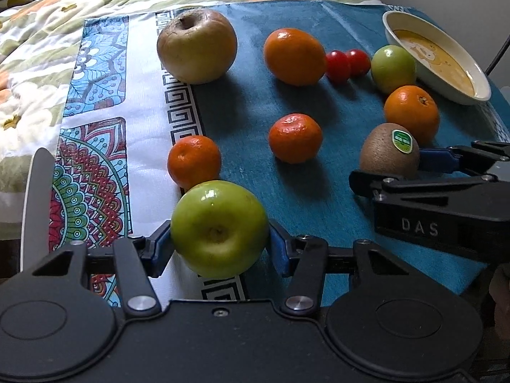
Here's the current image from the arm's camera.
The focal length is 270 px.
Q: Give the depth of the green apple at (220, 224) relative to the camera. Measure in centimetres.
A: 12.0 cm.
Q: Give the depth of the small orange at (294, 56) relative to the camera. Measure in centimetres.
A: 21.1 cm.
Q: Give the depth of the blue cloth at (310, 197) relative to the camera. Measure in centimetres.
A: 18.8 cm.
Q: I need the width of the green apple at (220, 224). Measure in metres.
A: 0.046 m.
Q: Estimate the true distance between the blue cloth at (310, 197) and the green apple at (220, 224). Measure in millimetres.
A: 94 mm.
